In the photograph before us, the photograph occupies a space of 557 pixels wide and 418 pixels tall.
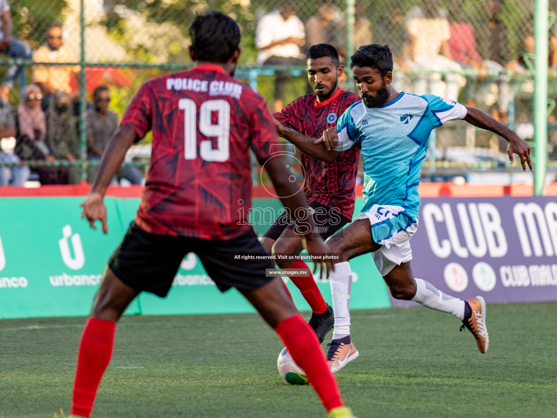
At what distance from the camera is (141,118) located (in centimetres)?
696

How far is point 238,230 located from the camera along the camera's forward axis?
709 cm

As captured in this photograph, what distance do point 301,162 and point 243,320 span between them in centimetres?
445

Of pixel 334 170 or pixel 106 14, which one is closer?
pixel 334 170

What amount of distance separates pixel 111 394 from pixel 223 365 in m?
1.98

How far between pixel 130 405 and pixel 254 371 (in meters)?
2.16

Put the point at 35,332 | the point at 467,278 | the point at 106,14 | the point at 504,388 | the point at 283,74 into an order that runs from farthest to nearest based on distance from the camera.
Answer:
the point at 106,14
the point at 283,74
the point at 467,278
the point at 35,332
the point at 504,388

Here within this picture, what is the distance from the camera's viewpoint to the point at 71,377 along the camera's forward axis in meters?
10.3

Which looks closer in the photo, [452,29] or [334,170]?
[334,170]

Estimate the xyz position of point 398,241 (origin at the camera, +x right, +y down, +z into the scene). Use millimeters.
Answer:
(788, 212, 10254)

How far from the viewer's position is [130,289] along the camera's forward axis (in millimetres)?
7070

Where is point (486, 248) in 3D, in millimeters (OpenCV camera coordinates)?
(2408, 457, 18160)

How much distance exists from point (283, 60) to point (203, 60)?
48.2 feet

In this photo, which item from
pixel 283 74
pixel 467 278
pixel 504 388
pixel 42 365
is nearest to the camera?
pixel 504 388

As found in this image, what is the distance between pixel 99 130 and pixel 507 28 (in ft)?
21.2

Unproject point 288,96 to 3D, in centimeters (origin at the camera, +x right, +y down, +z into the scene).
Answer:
(14, -156, 2178)

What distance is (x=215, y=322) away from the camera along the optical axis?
51.9ft

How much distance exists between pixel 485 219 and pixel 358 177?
264 centimetres

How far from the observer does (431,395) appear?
30.1ft

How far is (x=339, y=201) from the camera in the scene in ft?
37.1

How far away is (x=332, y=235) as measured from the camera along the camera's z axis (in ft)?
35.0

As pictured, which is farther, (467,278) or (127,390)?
(467,278)

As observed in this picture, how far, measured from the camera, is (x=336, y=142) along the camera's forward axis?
413 inches
